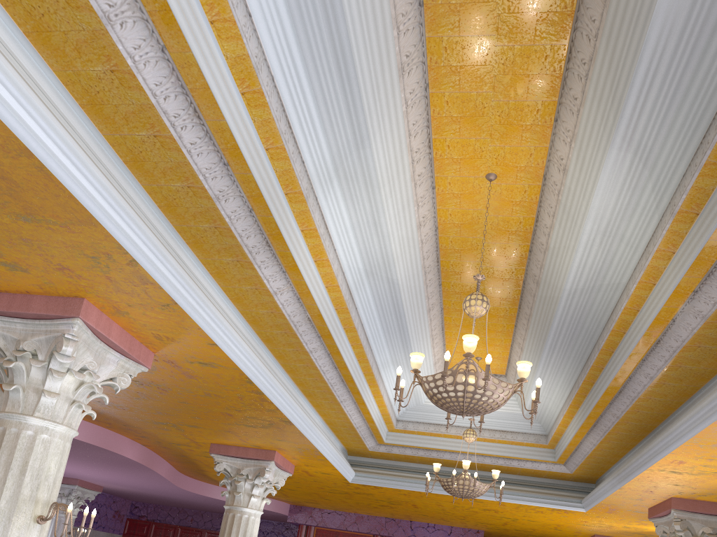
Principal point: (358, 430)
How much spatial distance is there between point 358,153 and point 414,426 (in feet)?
20.2

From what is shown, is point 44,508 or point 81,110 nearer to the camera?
point 81,110

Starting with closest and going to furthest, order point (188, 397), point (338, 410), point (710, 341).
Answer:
1. point (710, 341)
2. point (188, 397)
3. point (338, 410)

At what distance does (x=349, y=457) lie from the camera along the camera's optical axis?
11.2 meters

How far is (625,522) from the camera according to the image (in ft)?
33.9

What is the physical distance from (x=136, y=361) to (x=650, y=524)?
342 inches

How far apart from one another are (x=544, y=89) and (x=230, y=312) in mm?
3095

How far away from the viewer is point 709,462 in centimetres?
602

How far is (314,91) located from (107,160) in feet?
4.37

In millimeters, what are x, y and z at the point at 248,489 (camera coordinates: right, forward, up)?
(-1662, 9093, -916)

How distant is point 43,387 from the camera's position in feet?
15.0

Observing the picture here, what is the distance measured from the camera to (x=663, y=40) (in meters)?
3.07

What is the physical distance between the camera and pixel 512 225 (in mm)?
5555

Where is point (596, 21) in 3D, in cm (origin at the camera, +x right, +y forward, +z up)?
(133, 336, 229)

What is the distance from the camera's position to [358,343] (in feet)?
21.9

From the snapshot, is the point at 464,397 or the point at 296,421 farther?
the point at 296,421

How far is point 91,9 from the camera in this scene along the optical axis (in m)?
2.65

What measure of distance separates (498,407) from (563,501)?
6.10m

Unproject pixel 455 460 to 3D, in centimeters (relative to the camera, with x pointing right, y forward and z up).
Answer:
(165, 1021, -53)

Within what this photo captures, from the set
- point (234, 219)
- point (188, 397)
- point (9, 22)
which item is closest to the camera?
point (9, 22)

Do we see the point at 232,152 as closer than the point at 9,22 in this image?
No

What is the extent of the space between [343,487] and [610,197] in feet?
26.0

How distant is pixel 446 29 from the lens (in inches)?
147
